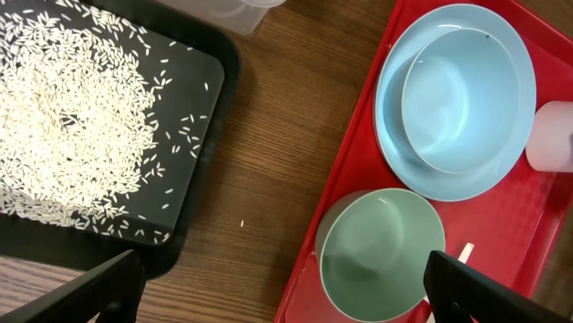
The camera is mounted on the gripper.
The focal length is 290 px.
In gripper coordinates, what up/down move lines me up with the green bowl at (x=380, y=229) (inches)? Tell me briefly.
Move the gripper 4.6 in down.
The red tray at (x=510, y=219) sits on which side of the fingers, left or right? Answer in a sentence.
From the hand's current position, the red tray at (x=510, y=219) is to the right.
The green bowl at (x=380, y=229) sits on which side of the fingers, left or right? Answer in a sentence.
From the hand's current position, the green bowl at (x=380, y=229) is to the right.
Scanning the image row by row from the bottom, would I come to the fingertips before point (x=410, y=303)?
No.
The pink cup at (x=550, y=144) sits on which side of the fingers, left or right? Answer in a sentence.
From the hand's current position, the pink cup at (x=550, y=144) is to the right.
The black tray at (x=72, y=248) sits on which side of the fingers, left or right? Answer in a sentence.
From the hand's current position, the black tray at (x=72, y=248) is to the left.
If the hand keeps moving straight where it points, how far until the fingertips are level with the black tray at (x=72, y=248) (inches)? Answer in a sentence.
For the fingertips to be even with the black tray at (x=72, y=248), the arm must advance 3.6 in.
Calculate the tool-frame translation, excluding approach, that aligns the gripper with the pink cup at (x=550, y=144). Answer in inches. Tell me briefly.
Shift 10.5 in right and 1.5 in down.
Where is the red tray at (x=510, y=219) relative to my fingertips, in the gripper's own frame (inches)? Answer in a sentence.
It's 10.3 in right, 5.3 in down and 8.0 in forward in the gripper's frame.
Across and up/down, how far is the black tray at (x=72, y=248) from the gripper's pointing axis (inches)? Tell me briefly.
Go 6.2 in left and 3.0 in down.
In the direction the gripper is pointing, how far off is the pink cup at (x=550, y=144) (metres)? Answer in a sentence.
Counting only the direction the gripper points, the pink cup at (x=550, y=144) is ahead of the jaw tips by 0.200 m.
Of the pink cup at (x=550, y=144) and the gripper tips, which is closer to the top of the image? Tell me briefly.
The pink cup at (x=550, y=144) is closer to the top edge than the gripper tips.
